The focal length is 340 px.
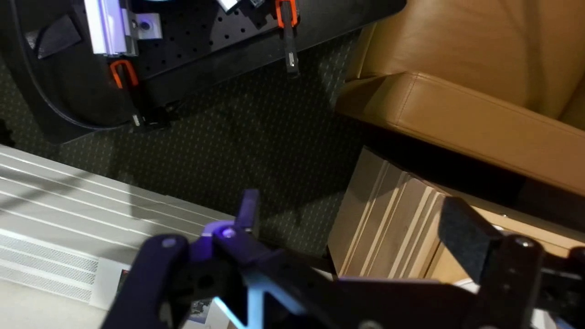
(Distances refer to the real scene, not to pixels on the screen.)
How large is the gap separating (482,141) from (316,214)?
2.833 feet

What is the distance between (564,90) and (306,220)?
36.83 inches

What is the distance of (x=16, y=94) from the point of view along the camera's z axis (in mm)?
1289

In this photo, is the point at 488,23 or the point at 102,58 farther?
the point at 488,23

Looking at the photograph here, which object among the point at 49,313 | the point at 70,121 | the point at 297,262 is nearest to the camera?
the point at 297,262

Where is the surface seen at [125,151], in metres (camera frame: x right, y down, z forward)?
(-0.663, -0.061, 1.332)

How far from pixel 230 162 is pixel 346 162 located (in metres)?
0.47

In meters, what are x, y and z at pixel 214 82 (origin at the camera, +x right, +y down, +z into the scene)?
(-0.125, -0.132, 0.532)

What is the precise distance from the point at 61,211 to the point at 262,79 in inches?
30.54

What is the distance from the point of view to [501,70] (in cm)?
83.8

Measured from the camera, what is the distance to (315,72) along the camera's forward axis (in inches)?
50.28

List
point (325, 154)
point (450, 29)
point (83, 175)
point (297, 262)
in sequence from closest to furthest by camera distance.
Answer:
point (297, 262) < point (450, 29) < point (83, 175) < point (325, 154)

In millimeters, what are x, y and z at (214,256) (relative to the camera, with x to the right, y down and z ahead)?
(-26, 30, 110)

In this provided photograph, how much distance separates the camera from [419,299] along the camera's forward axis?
0.09 m

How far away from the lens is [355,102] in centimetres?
86.9

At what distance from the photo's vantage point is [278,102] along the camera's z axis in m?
1.30

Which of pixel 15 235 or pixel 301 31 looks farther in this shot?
pixel 15 235

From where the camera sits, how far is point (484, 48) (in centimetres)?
82.5

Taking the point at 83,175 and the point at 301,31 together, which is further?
the point at 83,175

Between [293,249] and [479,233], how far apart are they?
1.34 meters

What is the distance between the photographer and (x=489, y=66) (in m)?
0.83

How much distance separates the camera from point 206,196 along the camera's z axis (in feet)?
4.52

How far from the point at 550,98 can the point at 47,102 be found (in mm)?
1094
